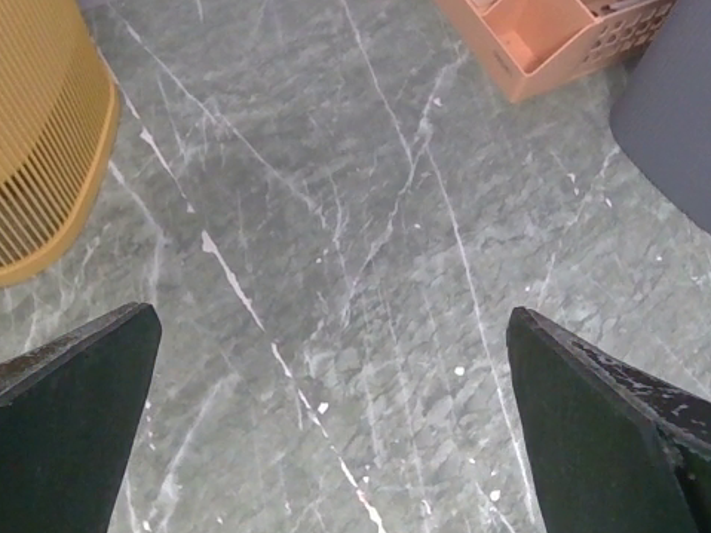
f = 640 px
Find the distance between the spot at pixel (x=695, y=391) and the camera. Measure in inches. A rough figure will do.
21
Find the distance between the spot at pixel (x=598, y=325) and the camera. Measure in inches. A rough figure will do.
21
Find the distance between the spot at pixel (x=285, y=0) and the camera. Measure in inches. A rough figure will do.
26
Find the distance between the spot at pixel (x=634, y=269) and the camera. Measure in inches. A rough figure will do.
23
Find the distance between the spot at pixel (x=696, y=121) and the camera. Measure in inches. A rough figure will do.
22
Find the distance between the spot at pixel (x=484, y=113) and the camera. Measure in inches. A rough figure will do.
25
